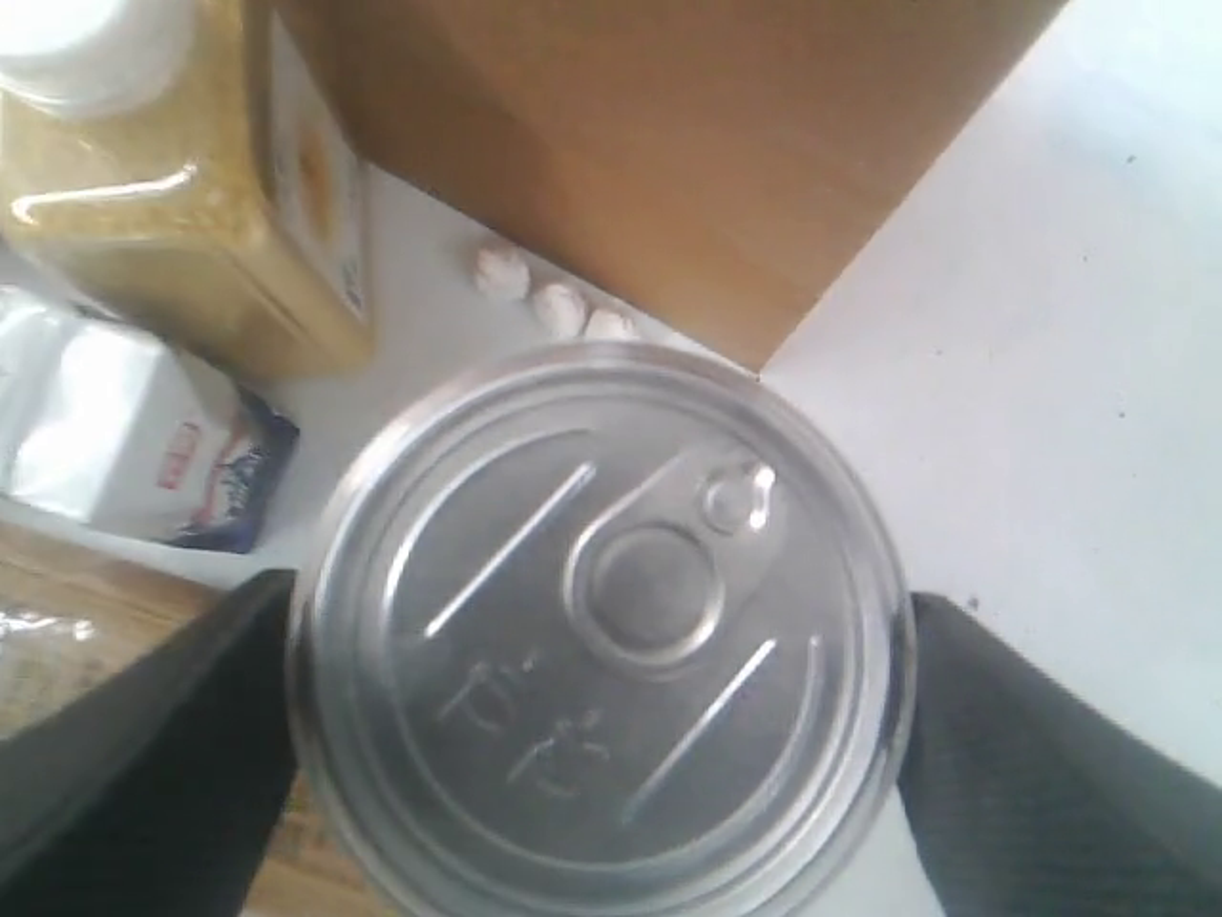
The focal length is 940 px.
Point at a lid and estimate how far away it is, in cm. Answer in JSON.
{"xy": [600, 648], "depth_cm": 11.5}
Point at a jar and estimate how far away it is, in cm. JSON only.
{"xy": [180, 167], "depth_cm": 19.8}
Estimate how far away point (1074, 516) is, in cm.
31.8
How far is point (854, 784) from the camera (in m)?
0.113
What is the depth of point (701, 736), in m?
0.114
